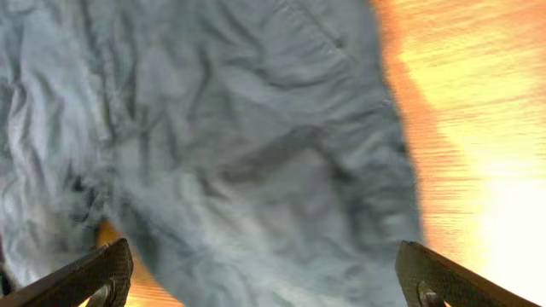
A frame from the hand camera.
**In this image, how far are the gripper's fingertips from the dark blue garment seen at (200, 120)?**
190 millimetres

